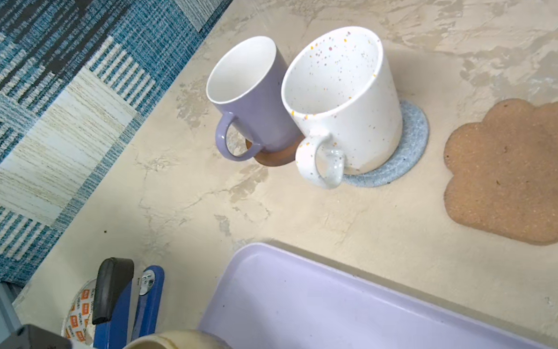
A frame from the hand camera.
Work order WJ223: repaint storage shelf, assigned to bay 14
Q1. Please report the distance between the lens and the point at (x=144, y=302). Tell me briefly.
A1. Its depth is about 37.4cm.

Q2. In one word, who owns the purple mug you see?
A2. Unknown; the photo can't tell me who owns it.

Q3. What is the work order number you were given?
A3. WJ223

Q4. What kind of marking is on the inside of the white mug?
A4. Small colourful speckles

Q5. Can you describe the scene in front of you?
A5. Two mugs stand close together on a beige, marbled-looking surface, with a brown scalloped mat to their right and a lavender tray below. Some blue and black items are at the lower left. A blue and cream patterned area fills the upper left corner.

